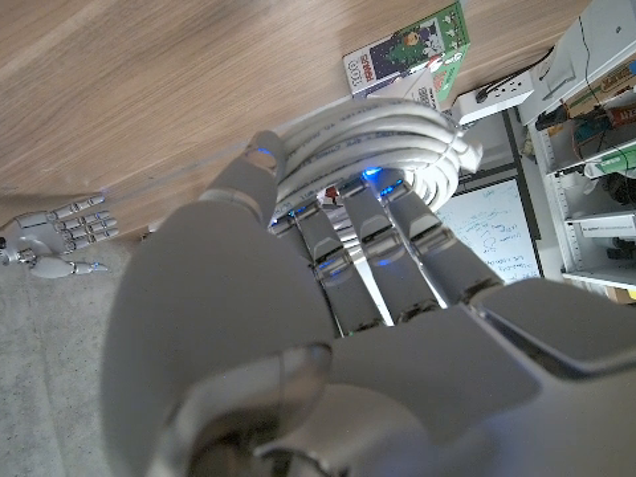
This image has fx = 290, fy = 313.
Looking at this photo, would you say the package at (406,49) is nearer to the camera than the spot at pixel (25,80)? No
